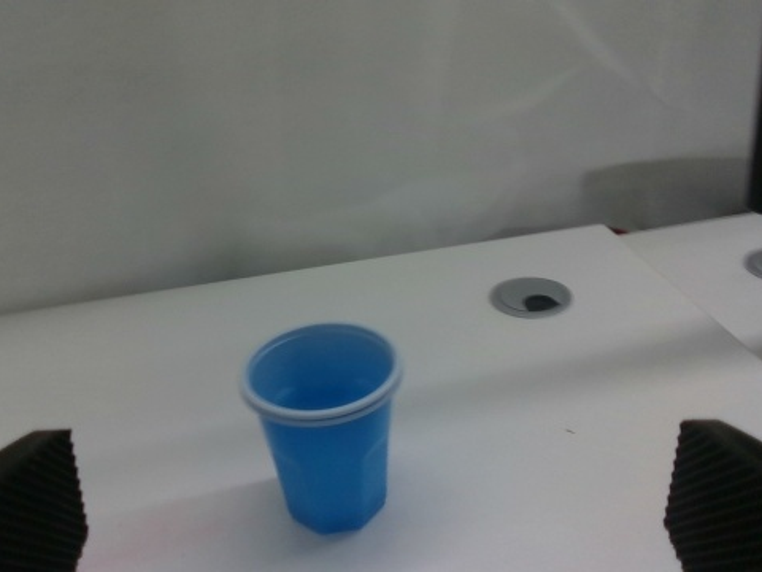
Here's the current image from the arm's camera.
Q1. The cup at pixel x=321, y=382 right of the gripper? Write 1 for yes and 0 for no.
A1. 0

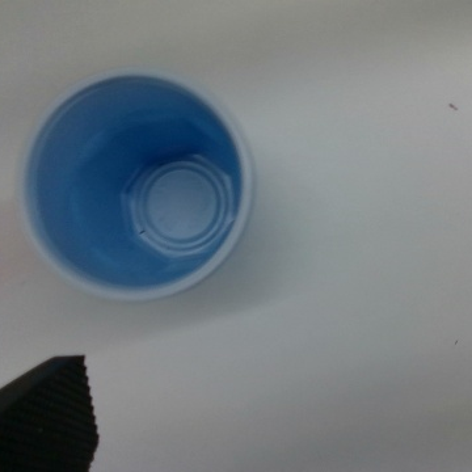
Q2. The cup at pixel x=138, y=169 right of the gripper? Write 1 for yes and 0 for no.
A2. 0

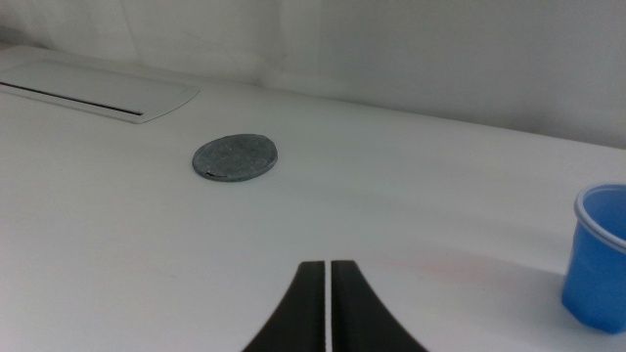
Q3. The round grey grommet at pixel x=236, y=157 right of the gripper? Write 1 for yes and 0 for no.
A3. 0

